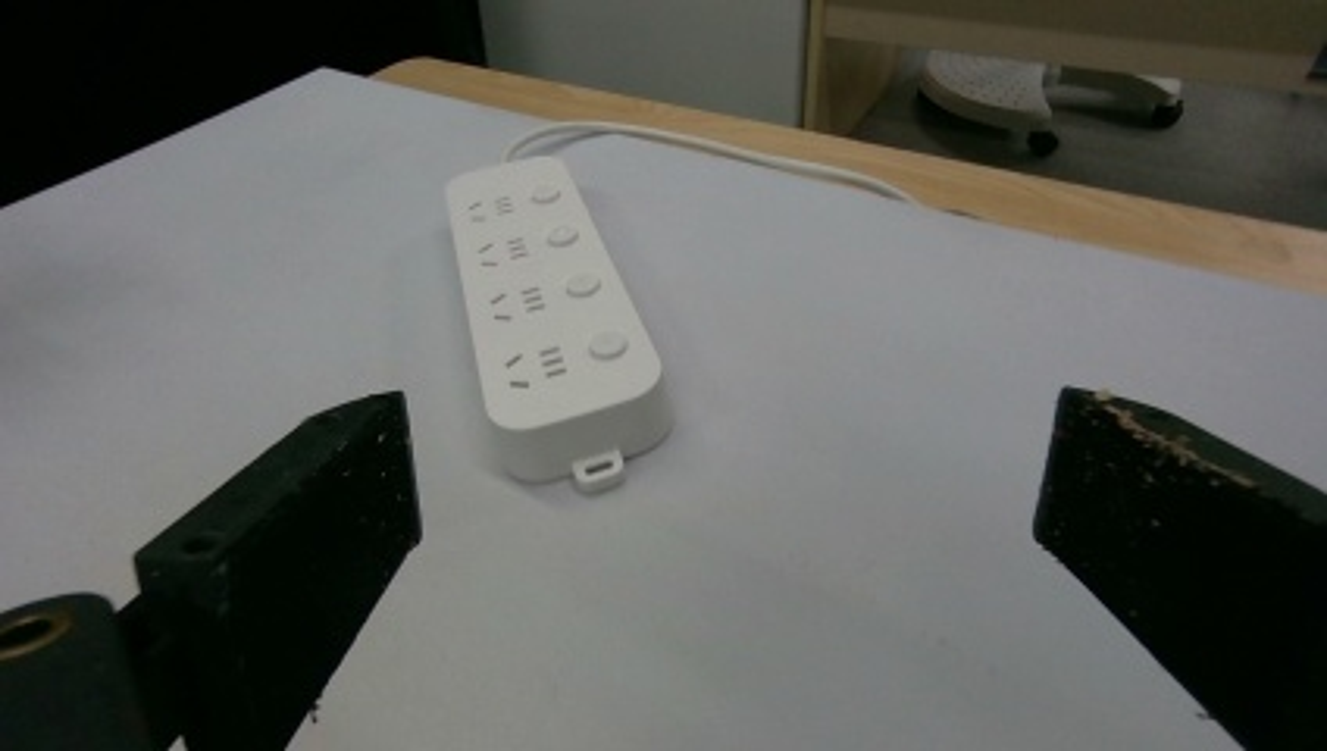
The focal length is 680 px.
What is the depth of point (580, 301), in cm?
28.6
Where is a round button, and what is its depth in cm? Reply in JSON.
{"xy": [611, 339], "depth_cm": 26.4}
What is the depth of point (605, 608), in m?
0.219
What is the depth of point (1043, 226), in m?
0.381
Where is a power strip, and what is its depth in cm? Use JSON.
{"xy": [577, 411], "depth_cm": 24.1}
